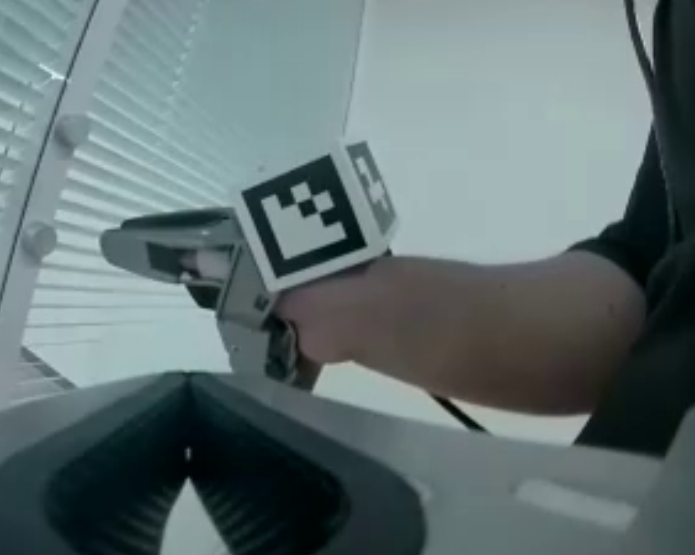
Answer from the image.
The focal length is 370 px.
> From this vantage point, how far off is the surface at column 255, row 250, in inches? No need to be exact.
Approximately 7 in.
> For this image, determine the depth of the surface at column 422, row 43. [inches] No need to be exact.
48 in from the camera.
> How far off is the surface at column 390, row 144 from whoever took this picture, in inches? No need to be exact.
Depth: 47 in.
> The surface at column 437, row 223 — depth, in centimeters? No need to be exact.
116 cm or so.
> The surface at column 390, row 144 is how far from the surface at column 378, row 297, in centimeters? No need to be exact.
The distance is about 106 cm.
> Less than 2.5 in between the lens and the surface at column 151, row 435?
Nope.
